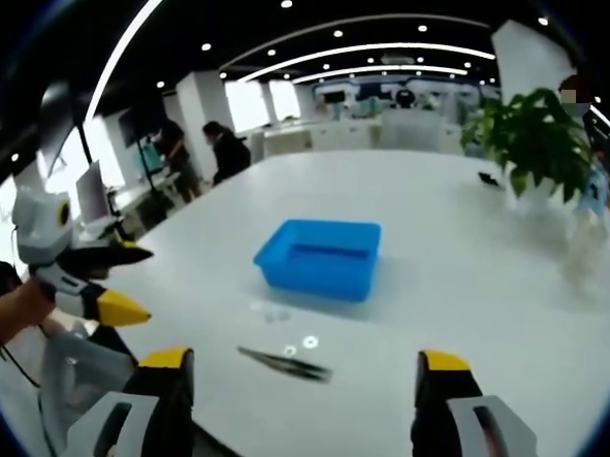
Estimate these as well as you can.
Would you say the point at (295, 89) sits under 10m away from the camera? True or false?
True
Estimate how far from the lens the point at (426, 96) is. Report lengths in m.
The camera is 3.7m from the point at (426, 96).
If you measured from the camera, would the point at (338, 240) or the point at (375, 97) be closer?
The point at (338, 240) is closer.
What's the depth to the point at (378, 110)? Report lengths in m.
I'd estimate 4.5m.
Which has more distance from the camera: the point at (277, 63) or the point at (201, 236)?
The point at (277, 63) is the more distant one.
Estimate the true distance between the point at (295, 89) and the point at (375, 97). Report lengths in m.
Around 2.3m.
